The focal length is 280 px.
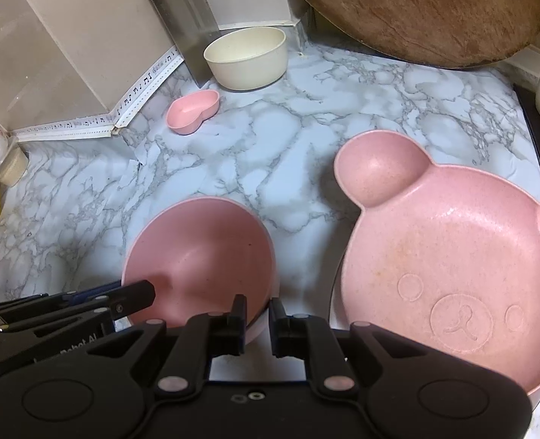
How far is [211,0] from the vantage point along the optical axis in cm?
34.0

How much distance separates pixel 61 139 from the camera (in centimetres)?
33.5

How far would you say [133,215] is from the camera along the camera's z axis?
0.291 m

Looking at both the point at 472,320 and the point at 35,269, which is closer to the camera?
the point at 472,320

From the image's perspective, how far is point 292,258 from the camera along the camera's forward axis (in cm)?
23.0

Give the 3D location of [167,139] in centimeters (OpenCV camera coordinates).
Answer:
(-13.3, -10.6, 34.3)

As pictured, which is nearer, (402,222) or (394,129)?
(402,222)

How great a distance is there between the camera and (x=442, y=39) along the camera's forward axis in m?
0.280

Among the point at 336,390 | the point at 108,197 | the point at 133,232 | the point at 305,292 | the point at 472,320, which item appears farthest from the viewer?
the point at 108,197

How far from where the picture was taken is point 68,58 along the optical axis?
0.669 ft

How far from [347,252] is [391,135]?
100mm

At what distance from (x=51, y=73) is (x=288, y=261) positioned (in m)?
0.345

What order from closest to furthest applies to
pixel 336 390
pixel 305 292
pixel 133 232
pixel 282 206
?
1. pixel 336 390
2. pixel 305 292
3. pixel 282 206
4. pixel 133 232

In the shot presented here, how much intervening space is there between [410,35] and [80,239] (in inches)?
20.40

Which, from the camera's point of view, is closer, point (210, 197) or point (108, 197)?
point (210, 197)

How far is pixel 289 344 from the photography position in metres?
0.096

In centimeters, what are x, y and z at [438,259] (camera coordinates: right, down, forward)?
(12.4, 2.7, 17.9)

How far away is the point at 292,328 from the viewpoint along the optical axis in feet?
0.322

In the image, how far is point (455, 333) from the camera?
15.2cm

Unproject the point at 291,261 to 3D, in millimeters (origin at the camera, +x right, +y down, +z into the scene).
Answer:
(18, 34, 229)

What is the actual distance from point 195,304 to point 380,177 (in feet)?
0.548

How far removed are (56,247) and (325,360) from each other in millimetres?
380

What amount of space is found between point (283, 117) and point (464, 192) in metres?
0.217
